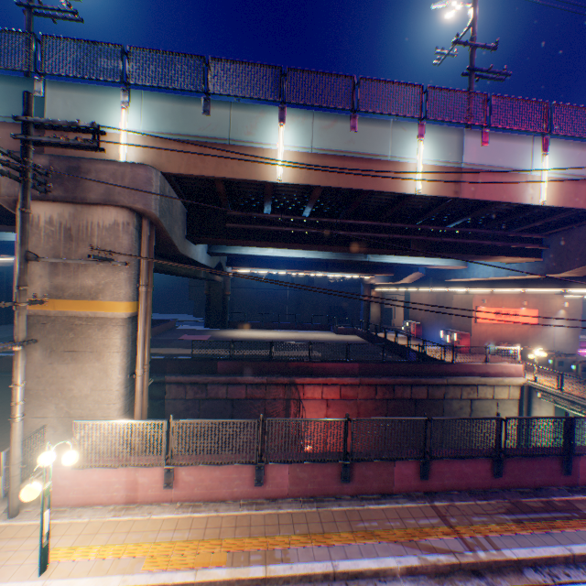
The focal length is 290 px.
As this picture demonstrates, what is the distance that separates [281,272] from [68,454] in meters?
30.8

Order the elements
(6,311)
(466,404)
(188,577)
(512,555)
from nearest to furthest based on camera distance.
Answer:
(188,577) < (512,555) < (466,404) < (6,311)

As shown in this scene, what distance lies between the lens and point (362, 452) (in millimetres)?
8016

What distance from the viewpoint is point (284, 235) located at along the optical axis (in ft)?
44.3

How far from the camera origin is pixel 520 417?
8531 millimetres

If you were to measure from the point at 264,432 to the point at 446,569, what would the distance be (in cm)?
1355

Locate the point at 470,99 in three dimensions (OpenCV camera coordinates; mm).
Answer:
(6430, -7028, 10633)

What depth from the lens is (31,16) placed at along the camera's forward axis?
9594mm

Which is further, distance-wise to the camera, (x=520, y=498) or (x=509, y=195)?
(x=509, y=195)

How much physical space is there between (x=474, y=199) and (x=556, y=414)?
19145 mm

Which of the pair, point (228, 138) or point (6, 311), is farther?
point (6, 311)

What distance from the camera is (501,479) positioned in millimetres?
8727

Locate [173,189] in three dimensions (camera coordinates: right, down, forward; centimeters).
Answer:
(-442, -381, 1083)

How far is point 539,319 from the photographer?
97.7 feet

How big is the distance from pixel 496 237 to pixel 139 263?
53.2 ft

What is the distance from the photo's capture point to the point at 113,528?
674 cm

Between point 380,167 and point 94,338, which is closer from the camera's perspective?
point 94,338

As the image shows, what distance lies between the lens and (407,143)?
34.5 feet

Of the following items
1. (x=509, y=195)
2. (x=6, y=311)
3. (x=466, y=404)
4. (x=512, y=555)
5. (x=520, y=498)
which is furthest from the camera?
(x=6, y=311)

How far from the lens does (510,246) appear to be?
47.9 feet

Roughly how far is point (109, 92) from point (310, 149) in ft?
21.8

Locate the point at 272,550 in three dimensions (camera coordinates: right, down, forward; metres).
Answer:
(-0.45, 5.59, 6.36)

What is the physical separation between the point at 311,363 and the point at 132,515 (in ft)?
42.3
